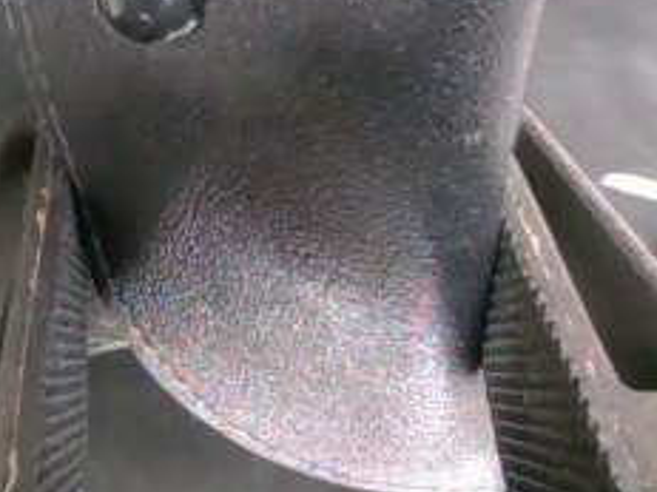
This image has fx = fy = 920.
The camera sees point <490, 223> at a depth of 9.4 cm.
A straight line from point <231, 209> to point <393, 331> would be 2.3 cm long.
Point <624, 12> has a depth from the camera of 20.6 cm.
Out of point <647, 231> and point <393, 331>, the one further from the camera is point <647, 231>.
